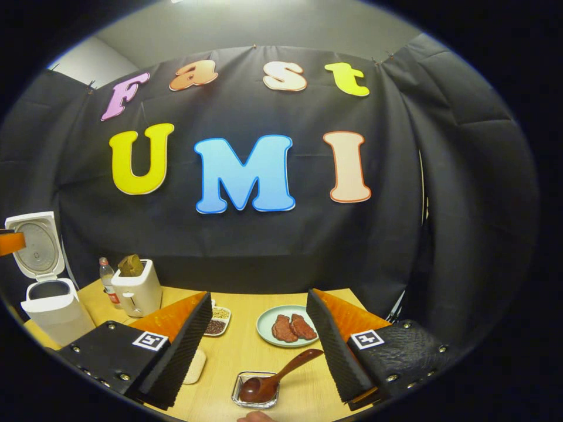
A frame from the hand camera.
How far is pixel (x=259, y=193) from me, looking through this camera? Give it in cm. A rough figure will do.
Approximately 63 centimeters.
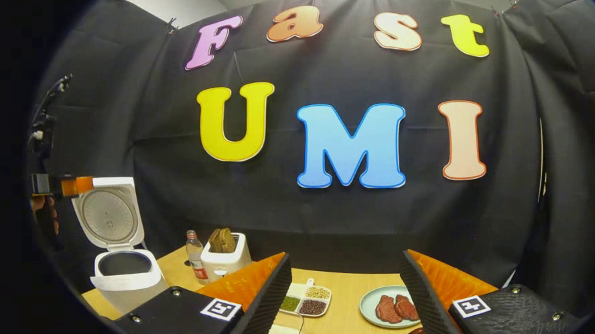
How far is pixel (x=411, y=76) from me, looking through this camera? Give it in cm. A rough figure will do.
Approximately 59 centimeters.
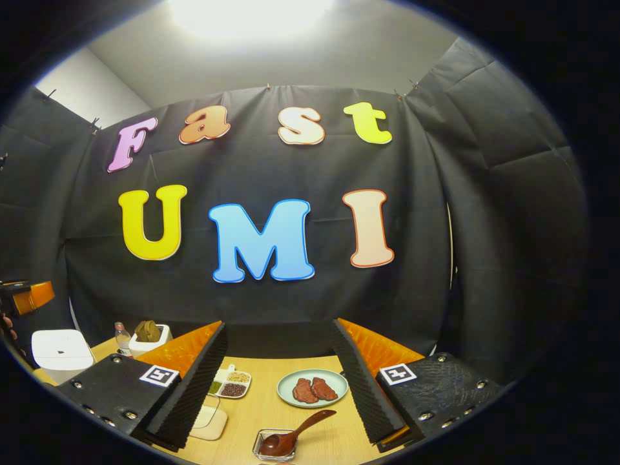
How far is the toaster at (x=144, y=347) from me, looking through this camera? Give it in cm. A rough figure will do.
Approximately 36 centimeters.
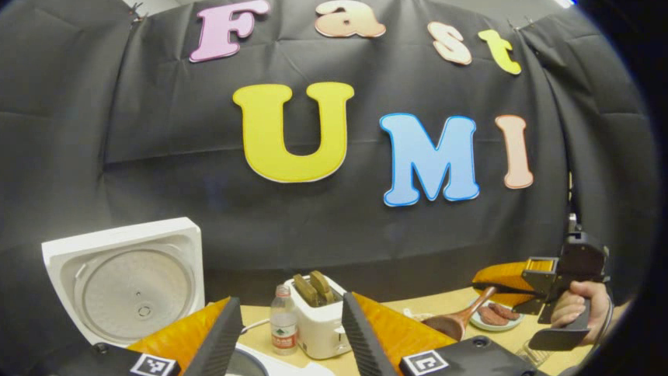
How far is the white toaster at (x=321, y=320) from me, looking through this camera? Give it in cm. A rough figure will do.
Approximately 46 centimeters.
